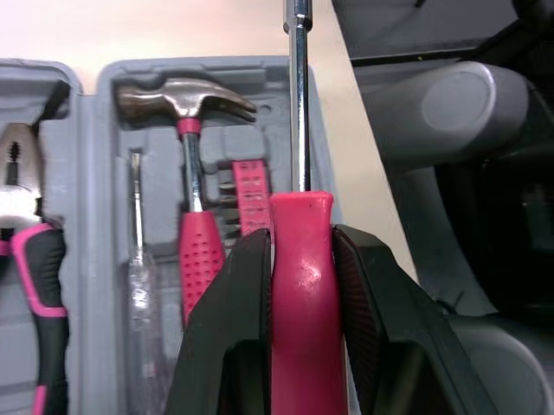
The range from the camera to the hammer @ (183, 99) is 18.9 centimetres.
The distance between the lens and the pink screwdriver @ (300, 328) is 8.3 centimetres.
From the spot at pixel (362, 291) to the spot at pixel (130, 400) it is 13.8 centimetres.
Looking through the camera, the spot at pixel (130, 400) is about 15.3 centimetres away.
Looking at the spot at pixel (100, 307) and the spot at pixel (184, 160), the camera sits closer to the spot at pixel (100, 307).
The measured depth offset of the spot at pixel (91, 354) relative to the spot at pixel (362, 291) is 8.3 centimetres.
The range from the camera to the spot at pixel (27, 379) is 15.2 centimetres.
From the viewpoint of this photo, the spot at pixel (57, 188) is 17.0 centimetres away.
